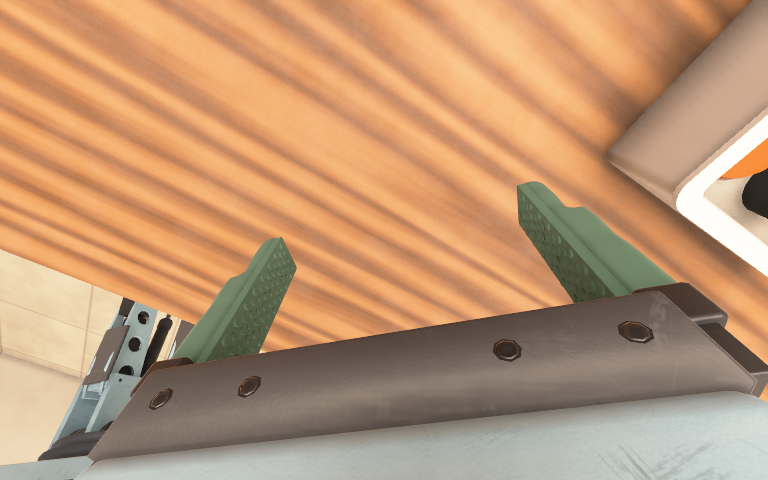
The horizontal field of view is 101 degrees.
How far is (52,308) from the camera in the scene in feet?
5.14

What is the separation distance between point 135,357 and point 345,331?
0.68m

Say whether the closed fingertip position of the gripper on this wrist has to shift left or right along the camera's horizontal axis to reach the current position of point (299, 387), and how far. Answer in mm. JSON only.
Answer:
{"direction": "left", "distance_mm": 22}

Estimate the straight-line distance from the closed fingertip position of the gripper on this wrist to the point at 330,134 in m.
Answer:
0.15

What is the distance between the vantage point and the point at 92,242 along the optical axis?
33.0 centimetres

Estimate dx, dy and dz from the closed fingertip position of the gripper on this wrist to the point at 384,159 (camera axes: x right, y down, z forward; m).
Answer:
(-0.006, -0.065, 0.122)

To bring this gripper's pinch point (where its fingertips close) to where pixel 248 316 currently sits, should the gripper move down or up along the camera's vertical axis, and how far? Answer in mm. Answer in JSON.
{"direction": "down", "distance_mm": 33}

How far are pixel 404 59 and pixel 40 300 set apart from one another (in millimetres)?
2168

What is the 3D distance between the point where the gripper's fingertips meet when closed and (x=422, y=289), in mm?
206

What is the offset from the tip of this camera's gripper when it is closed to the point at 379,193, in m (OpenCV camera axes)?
(-0.010, -0.038, 0.138)

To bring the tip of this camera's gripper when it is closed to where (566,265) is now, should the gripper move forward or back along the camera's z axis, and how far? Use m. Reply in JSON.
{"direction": "back", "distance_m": 0.051}

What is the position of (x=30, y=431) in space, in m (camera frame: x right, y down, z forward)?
(-1.770, 0.959, 1.594)

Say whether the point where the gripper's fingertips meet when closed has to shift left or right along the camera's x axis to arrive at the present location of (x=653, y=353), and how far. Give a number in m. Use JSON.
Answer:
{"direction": "right", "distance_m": 0.035}

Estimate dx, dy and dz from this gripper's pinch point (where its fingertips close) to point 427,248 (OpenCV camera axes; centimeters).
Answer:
(3.7, 1.3, 16.7)

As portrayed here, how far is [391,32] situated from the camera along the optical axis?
0.744 feet

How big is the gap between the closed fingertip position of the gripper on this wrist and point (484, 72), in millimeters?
163

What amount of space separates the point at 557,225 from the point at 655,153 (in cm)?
18.1

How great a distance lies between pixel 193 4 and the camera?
222 mm

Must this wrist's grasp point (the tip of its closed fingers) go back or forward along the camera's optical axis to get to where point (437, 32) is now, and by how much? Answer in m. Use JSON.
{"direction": "forward", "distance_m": 0.073}

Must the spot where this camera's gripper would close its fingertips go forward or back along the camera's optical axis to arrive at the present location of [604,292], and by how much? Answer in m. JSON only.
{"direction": "back", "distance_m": 0.072}
